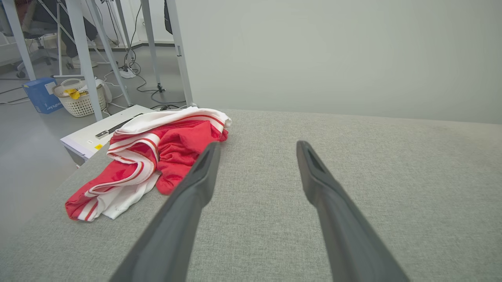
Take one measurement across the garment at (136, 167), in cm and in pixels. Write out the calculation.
Real size ≈ 19.2 cm
Opposite edges: (82, 220), (199, 108)
Size in the image = sqrt((199 - 82)^2 + (220 - 108)^2) = 162 px
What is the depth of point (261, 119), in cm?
39.9
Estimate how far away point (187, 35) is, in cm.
57.6
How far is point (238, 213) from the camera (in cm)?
22.1
